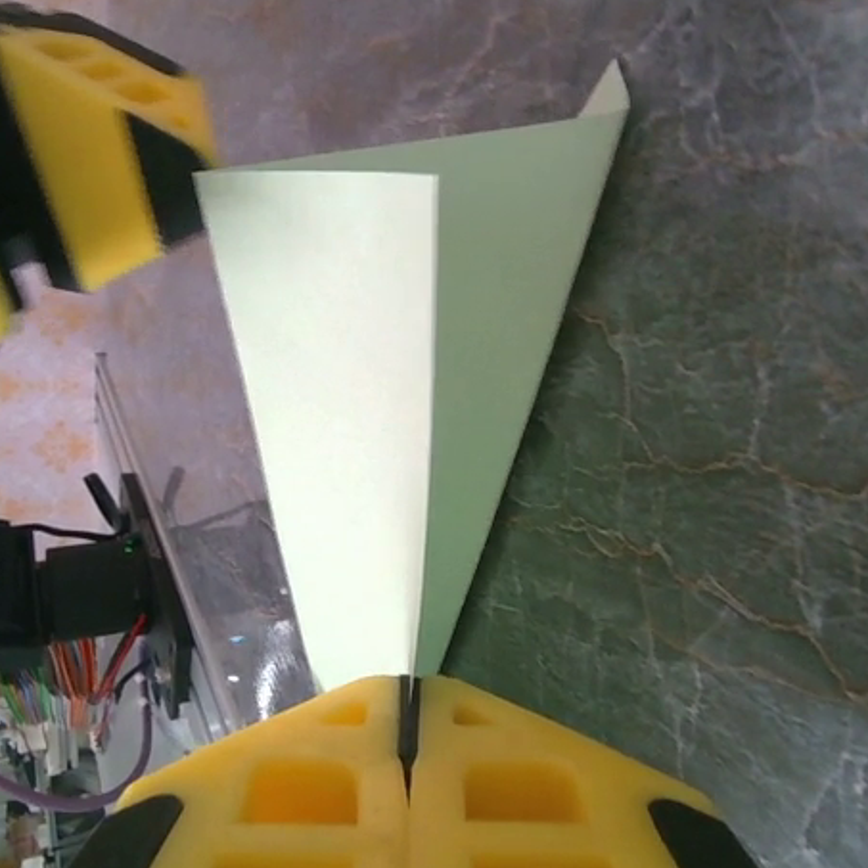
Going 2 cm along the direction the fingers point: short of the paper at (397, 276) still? yes
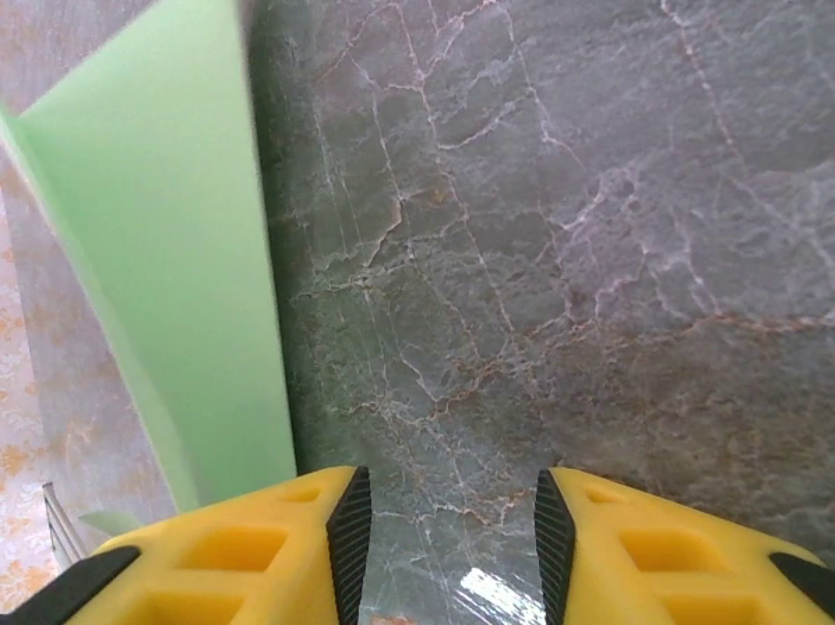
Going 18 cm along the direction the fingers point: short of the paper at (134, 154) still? no
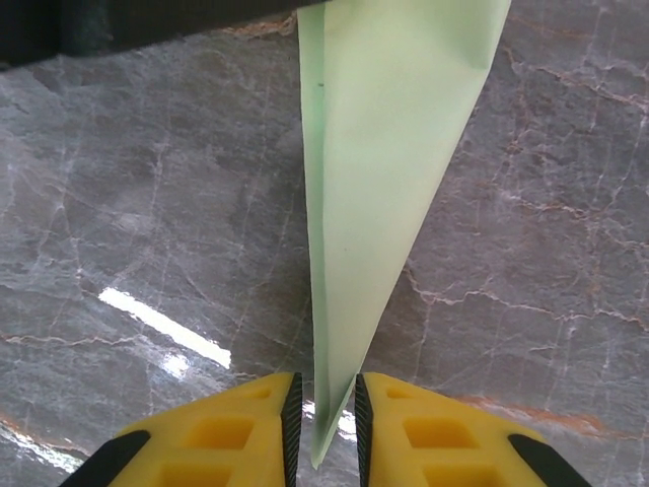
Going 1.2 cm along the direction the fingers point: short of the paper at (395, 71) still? yes
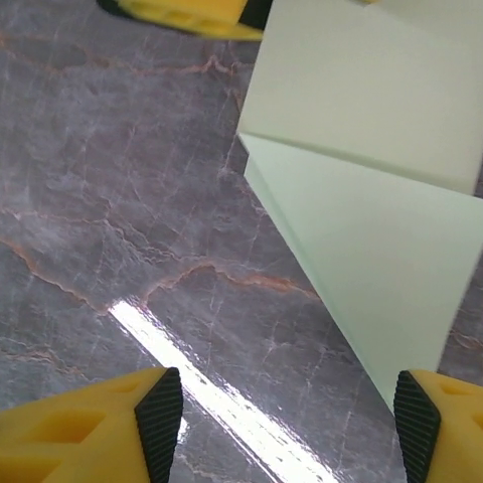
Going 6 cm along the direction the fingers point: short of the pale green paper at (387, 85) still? yes
